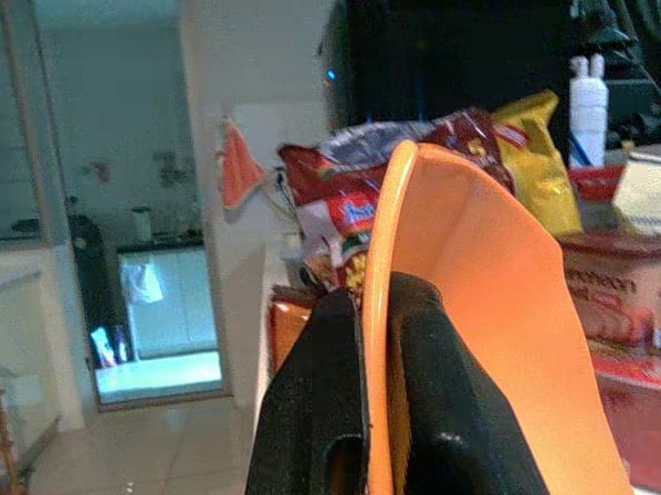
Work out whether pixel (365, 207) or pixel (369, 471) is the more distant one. Pixel (365, 207).
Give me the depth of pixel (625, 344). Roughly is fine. 33 cm.
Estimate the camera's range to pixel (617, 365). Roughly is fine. 30 cm.
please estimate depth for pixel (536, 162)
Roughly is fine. 40 cm.
